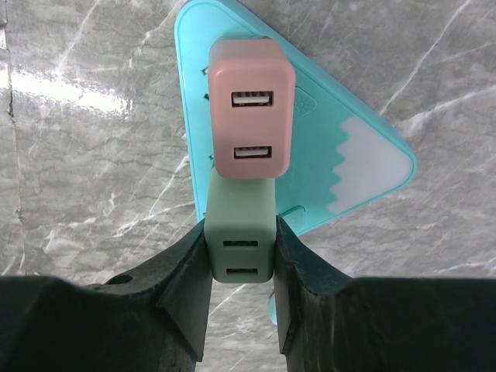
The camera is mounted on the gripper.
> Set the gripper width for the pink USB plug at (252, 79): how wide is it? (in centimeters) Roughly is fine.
Roughly 3 cm.
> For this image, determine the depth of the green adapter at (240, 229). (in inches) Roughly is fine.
Roughly 4 in.
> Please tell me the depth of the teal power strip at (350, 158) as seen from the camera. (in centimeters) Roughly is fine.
Roughly 15 cm.
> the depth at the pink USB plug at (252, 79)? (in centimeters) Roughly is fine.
Roughly 9 cm.
